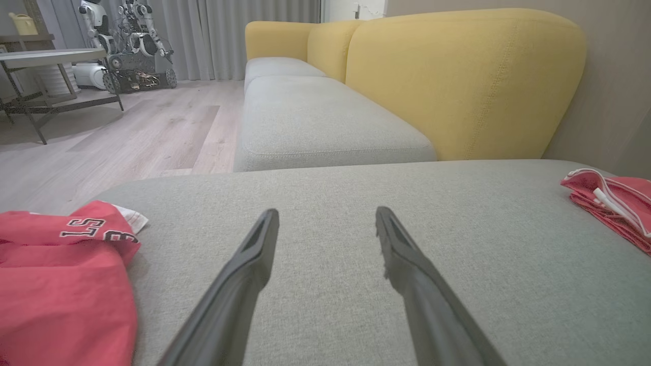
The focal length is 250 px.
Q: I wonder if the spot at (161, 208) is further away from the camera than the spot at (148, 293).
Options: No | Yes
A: Yes
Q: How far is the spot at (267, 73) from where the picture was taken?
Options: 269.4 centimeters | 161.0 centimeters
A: 161.0 centimeters
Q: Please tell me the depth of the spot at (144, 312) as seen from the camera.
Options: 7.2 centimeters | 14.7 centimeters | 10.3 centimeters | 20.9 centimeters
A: 20.9 centimeters
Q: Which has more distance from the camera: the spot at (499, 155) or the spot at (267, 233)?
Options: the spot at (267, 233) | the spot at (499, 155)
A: the spot at (499, 155)
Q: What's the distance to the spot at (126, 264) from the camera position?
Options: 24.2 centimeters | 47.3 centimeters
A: 24.2 centimeters
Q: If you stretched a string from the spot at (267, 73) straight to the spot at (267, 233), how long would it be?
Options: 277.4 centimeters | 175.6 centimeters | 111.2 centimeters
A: 175.6 centimeters
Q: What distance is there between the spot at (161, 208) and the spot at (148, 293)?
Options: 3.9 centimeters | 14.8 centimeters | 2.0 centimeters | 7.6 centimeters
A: 14.8 centimeters
